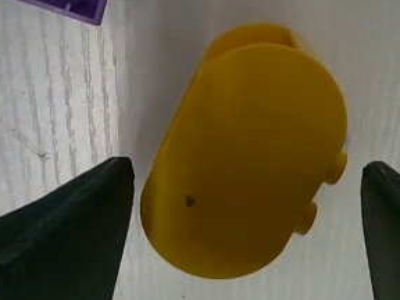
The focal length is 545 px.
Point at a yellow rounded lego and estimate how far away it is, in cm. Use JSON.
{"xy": [243, 157], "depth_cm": 12.8}
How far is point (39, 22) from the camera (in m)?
0.15
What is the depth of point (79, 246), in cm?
10.6
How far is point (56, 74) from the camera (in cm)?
15.2
